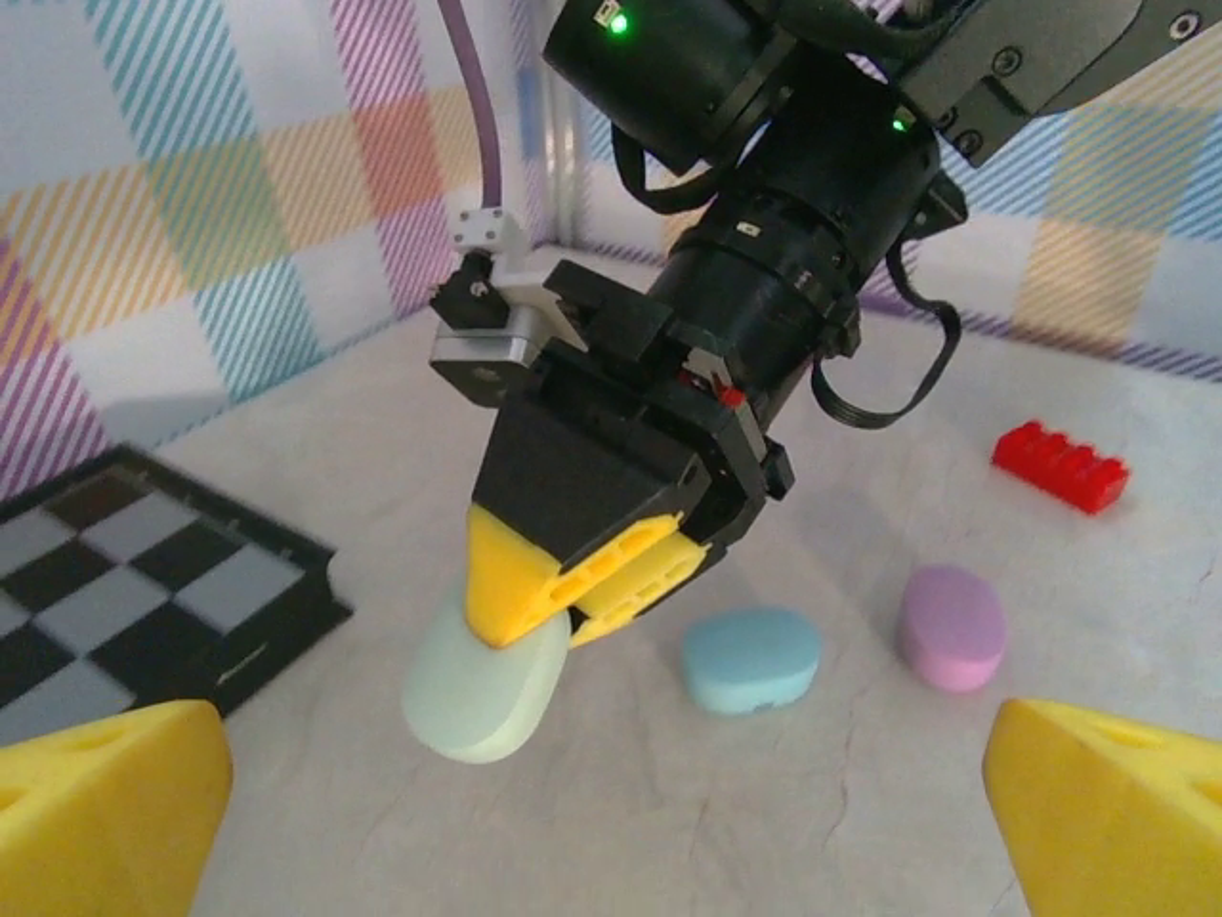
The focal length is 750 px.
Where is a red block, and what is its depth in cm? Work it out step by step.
Location: (1060, 465)
Endpoints: (1046, 494), (1072, 441)
Span in pixels = sqrt((1072 - 1046)**2 + (494 - 441)**2) = 59 px
Actual span ~ 3.5 cm
Distance = focal length * actual span / span in pixels = 750 * 3.5 / 59 = 44.5 cm
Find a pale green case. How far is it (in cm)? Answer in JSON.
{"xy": [487, 690], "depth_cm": 21.0}
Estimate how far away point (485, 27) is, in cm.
69.1
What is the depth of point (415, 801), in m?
0.290
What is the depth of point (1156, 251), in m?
0.582
